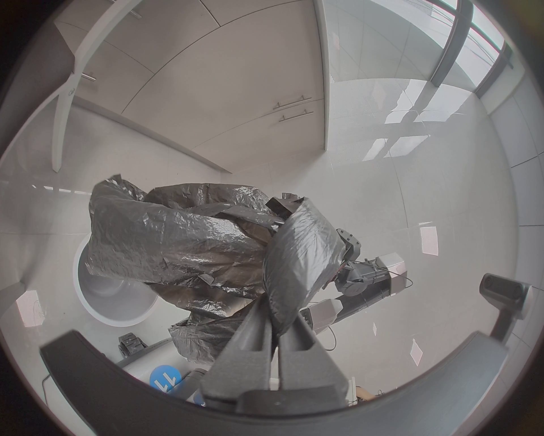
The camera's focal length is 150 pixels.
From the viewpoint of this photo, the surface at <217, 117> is 48.8 cm away.
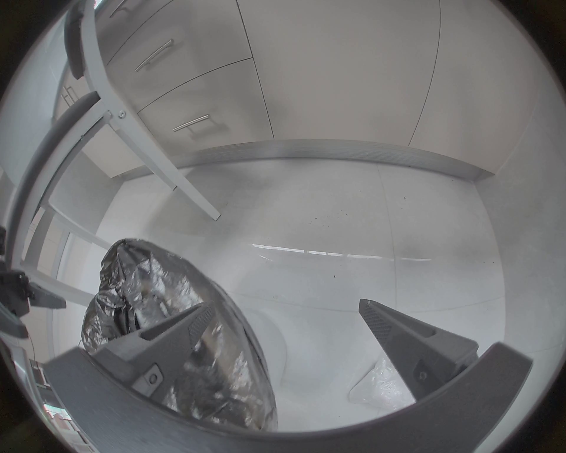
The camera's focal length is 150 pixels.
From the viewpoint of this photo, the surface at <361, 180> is 42.3 cm away.
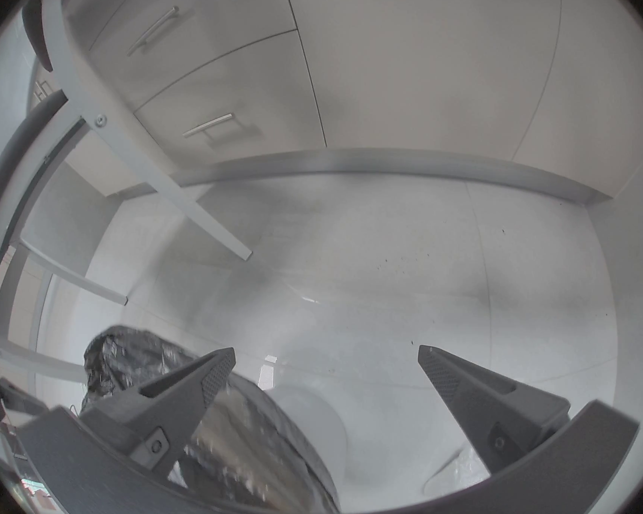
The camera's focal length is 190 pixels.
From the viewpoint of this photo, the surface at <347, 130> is 31.2 cm away.
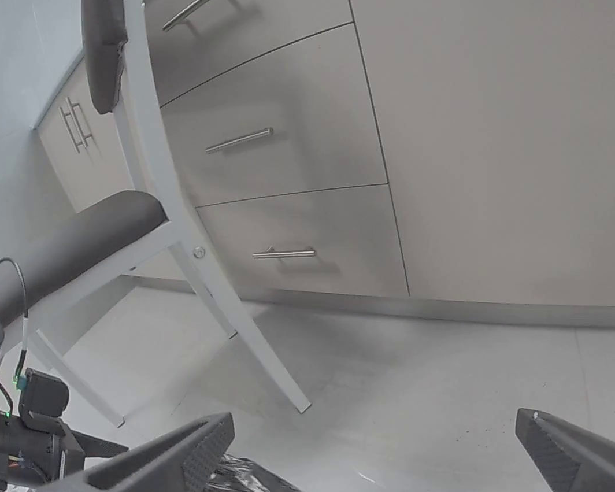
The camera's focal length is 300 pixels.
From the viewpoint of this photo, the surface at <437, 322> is 58.3 cm away.
